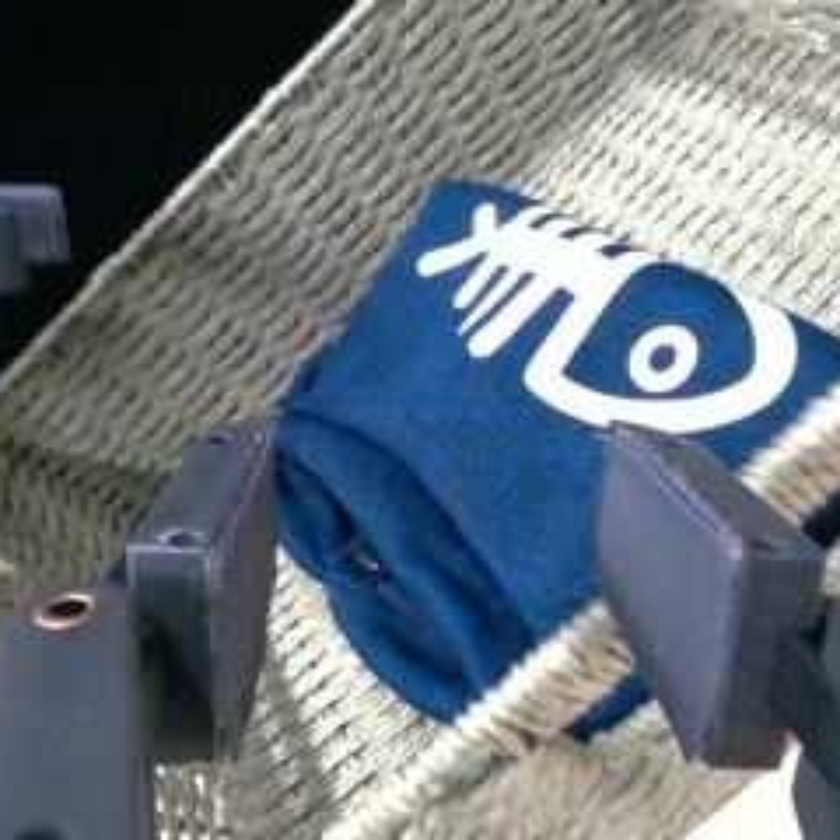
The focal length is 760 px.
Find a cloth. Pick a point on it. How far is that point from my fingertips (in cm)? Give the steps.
Where the fingertips would meet: pixel (423, 464), depth ~ 11.2 cm
Cloth: pixel (533, 400), depth ~ 24.2 cm
Ahead = object depth - fingertip depth = 24.2 - 11.2 = 13.0 cm
Right of the fingertips ~ 4.5 cm
Down from the fingertips ~ -1.3 cm
Total distance = sqrt(ahead**2 + right**2 + down**2) = sqrt(13.0**2 + 4.5**2 + (-1.3)**2) = 13.8 cm
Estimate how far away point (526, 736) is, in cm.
13.6
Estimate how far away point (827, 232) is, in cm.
26.6
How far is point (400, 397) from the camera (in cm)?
26.9
